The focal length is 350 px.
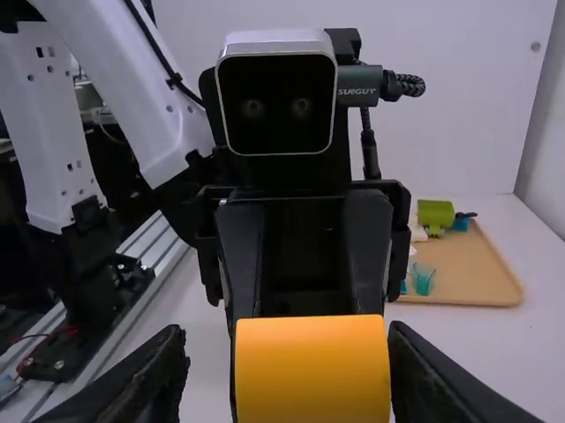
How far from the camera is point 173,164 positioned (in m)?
0.248

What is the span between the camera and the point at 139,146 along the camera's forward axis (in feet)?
0.843

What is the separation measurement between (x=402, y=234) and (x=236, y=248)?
85 millimetres

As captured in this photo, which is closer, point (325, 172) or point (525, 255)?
point (325, 172)

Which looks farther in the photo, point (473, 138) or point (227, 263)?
point (473, 138)

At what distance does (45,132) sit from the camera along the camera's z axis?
0.316 m

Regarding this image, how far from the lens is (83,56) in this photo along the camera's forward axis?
24.7cm

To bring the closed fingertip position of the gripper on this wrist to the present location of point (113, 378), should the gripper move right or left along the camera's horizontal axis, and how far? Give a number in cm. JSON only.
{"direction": "left", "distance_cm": 3.2}

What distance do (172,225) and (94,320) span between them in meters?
0.265

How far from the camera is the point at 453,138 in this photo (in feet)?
2.469

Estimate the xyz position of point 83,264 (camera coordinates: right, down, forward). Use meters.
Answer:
(-0.227, 0.056, 0.390)

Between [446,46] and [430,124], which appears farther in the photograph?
[430,124]

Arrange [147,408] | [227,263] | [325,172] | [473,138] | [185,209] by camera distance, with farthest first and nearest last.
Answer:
[473,138] → [185,209] → [325,172] → [227,263] → [147,408]

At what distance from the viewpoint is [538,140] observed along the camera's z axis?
70.9 centimetres

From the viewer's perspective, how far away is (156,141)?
250 millimetres

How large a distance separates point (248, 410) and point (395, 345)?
39 mm

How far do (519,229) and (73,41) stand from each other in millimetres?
736

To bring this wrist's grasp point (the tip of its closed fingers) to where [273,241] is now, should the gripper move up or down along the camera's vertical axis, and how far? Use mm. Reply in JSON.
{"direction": "up", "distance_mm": 24}

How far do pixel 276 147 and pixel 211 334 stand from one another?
0.399 meters

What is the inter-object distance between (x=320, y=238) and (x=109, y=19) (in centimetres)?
21.5

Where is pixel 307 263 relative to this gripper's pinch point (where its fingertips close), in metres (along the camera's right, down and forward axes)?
(0.009, -0.015, 0.046)

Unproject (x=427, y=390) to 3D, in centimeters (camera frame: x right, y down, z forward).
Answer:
(2.9, 3.5, 6.8)

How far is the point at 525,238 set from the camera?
0.621 metres

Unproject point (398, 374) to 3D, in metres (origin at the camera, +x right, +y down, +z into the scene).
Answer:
(0.028, 0.039, 0.085)

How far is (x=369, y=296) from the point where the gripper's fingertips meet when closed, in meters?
0.030

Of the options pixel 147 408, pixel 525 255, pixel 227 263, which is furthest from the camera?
pixel 525 255

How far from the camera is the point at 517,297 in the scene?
0.484 meters
